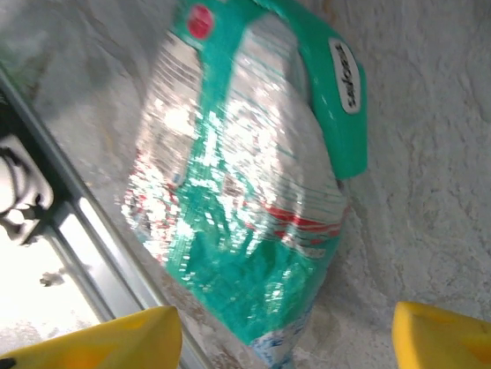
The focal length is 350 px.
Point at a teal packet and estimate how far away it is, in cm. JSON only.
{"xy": [251, 141], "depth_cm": 11.0}
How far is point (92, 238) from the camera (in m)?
0.23
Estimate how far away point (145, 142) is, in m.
0.16
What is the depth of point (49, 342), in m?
0.07
